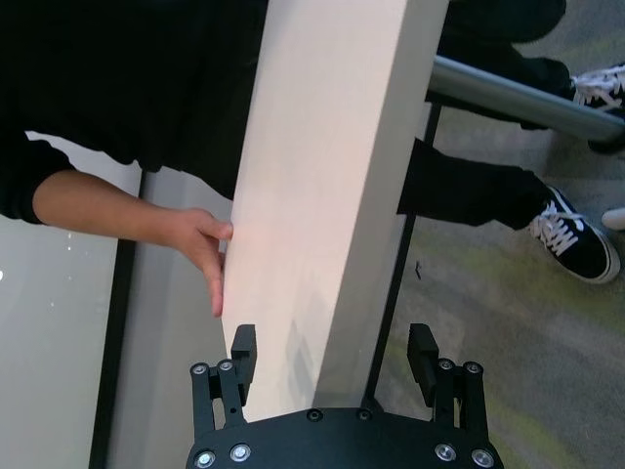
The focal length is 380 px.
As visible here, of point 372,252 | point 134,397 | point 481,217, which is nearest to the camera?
point 372,252

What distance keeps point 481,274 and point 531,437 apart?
0.43m

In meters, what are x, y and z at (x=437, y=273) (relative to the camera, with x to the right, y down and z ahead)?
(0.451, 0.120, 1.329)

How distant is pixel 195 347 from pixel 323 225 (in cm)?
133.6

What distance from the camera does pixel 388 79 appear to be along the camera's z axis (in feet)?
0.45

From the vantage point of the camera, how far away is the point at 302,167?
0.23m

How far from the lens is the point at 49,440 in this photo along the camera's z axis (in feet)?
4.29

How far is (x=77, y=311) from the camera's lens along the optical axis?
4.090 feet

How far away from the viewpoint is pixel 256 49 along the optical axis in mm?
528

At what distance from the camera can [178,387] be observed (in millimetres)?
1396

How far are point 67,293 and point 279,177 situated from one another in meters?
1.24

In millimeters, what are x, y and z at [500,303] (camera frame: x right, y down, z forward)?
(532, 179, 1053)

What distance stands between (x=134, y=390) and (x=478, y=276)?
122.1 centimetres

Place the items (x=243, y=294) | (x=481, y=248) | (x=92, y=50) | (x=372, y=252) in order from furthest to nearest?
(x=481, y=248), (x=92, y=50), (x=243, y=294), (x=372, y=252)

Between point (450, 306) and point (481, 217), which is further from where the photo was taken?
point (450, 306)

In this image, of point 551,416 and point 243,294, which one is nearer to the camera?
point 243,294

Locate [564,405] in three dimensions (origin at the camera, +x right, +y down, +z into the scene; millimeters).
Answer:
(570, 371, 842)

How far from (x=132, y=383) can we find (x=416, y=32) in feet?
4.90

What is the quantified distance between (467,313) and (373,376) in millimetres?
627

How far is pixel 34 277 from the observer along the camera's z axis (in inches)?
46.99

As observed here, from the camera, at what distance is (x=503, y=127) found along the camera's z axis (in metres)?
1.13

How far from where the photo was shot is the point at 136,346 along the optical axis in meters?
1.32

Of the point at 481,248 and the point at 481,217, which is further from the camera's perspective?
the point at 481,248
